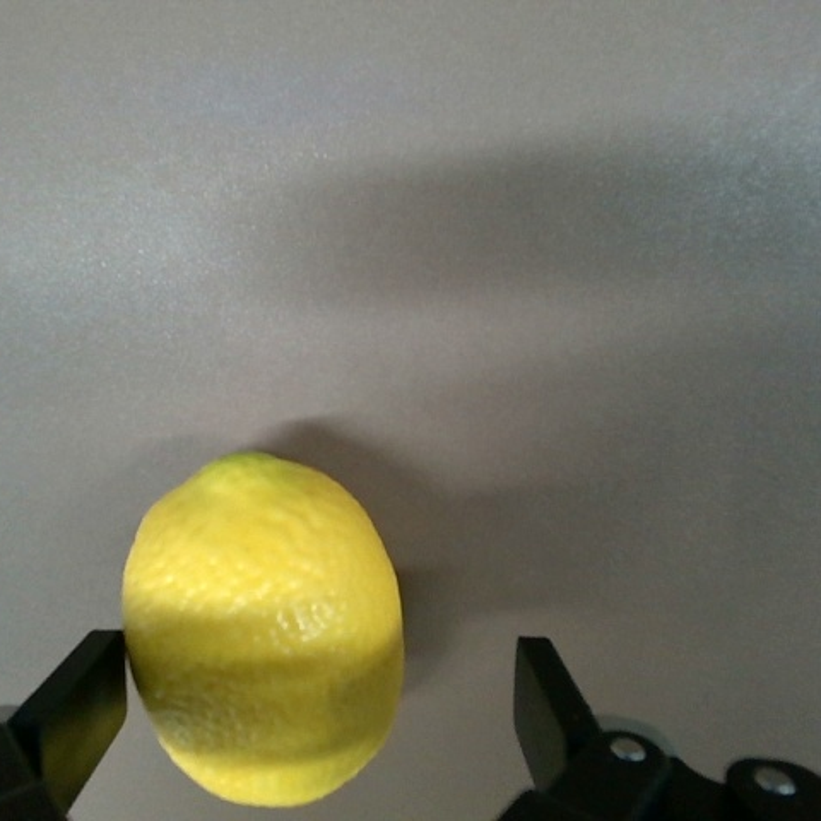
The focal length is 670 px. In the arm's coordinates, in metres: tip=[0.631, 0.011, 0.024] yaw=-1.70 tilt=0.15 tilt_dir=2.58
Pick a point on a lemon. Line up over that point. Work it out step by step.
Lemon: pixel (264, 614)
Spot straight below the gripper: (321, 668)
Error right in the image: about -0.008 m
Error up in the image: about 0.030 m
Image right, in the arm's axes = (cos(yaw), sin(yaw)) = (cos(-1.70), sin(-1.70)) = (-0.129, -0.992)
Image up, in the arm's axes = (-sin(yaw), cos(yaw)) = (0.992, -0.129)
Move = error right * image right + error up * image up = -0.008 * (-0.129, -0.992) + 0.030 * (0.992, -0.129) = (0.031, 0.004) m
New position = tip + move = (0.631, 0.011) + (0.031, 0.004) = (0.662, 0.015) m
Distance to move = sqrt(0.031^2 + 0.004^2) = 0.031 m
Lined up to begin with (within 0.02 m)? 0.031 >= 0.02, so no
